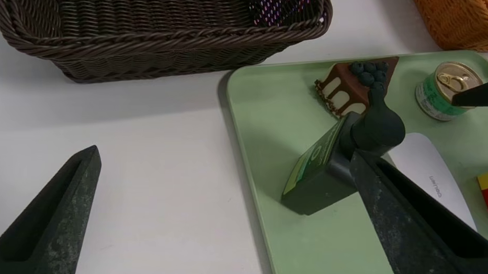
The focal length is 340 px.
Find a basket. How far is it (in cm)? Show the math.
Location: (127, 37)
Opposite edges: (0, 30), (326, 30)
Apparent size = 326 - 0 = 326 px
Real size ≈ 28.1 cm
Distance from the camera = focal length × real size / apparent size = 340 × 28.1 / 326 = 29.3 cm
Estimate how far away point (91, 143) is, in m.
0.344
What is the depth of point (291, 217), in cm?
34.5
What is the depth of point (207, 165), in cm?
35.4
